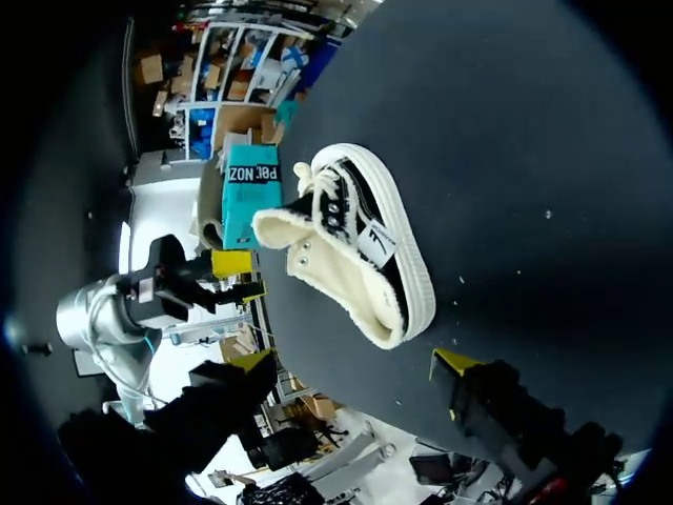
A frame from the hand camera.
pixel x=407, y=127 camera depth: 203 mm.
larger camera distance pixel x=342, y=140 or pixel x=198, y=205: Pixel x=198, y=205.
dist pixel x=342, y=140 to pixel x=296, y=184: 193 mm.
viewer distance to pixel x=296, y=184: 461 mm.
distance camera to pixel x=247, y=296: 265 mm.
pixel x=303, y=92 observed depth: 1504 mm.
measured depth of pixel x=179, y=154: 2493 mm.
